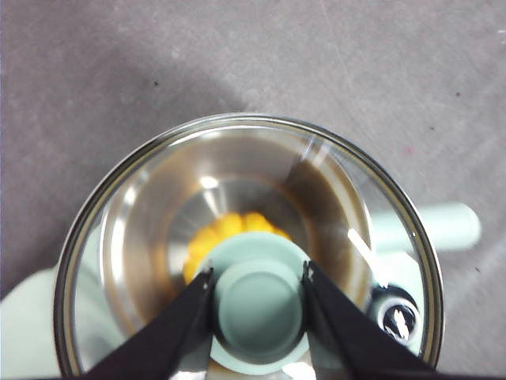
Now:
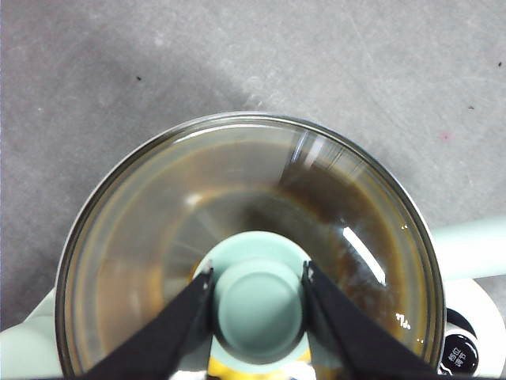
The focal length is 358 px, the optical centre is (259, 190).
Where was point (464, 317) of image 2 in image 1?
[408, 291]
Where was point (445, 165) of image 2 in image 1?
[407, 173]
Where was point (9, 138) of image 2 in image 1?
[42, 124]
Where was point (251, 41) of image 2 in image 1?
[252, 60]
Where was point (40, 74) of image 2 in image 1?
[73, 74]
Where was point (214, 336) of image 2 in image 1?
moved
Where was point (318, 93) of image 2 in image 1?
[305, 107]
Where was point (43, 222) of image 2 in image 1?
[66, 196]
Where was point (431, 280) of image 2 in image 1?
moved
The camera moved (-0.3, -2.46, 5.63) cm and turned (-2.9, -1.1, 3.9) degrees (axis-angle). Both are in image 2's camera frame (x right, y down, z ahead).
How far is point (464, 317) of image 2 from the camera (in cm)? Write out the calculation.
Match in image 1: (408, 291)
Lens distortion: small
Corrected for the turn = (408, 291) rotated by (2.9, 1.1, -3.9) degrees = (420, 262)
Parallax in y = 262 - 317 = -55 px
Pixels from centre = 262 - 190 = 72 px
Depth = (focal length * move down - pixels from centre * move ahead) / parallax = (358 * (-2.46) - 72 * 5.63) / (-55) = (-880.68 - 405.36) / (-55) = -1286.04 / (-55) = 23.4 cm
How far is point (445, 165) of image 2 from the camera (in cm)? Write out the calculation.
Match in image 1: (407, 173)
Lens distortion: small
Corrected for the turn = (407, 173) rotated by (2.9, 1.1, -3.9) degrees = (414, 144)
Parallax in x = 414 - 445 = -31 px
Pixels from centre = 414 - 259 = 155 px
Depth = (focal length * move right - pixels from centre * move ahead) / parallax = (358 * (-0.3) - 155 * 5.63) / (-31) = (-107.4 - 872.65) / (-31) = -980.05 / (-31) = 31.6 cm
